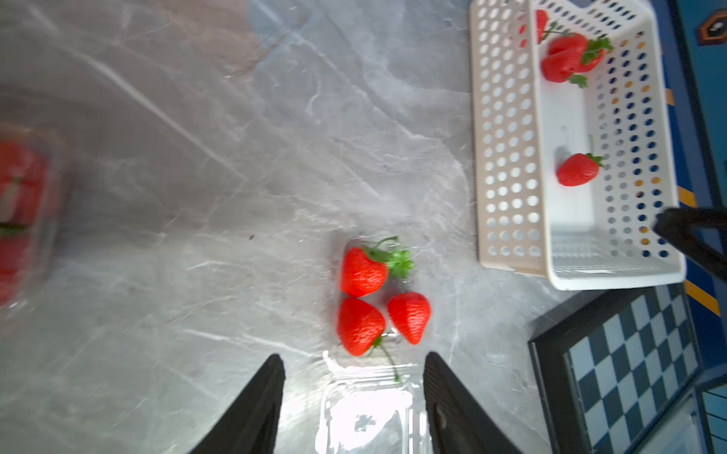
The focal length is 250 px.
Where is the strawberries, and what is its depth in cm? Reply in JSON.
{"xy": [361, 271], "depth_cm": 20.7}
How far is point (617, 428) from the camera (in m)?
0.303
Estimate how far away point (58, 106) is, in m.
0.170
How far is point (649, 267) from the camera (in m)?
0.318
